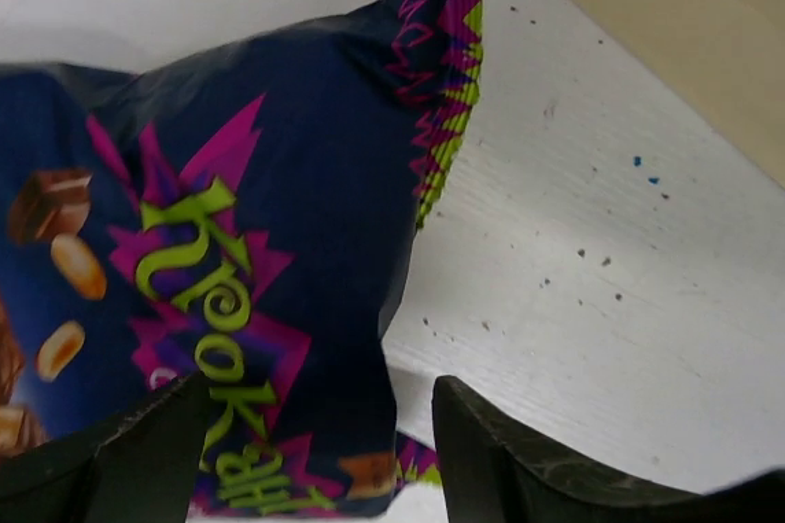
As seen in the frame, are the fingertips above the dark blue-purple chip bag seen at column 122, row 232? no
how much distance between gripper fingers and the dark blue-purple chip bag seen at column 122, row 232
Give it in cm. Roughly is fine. 7 cm
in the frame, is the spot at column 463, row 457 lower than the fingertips yes
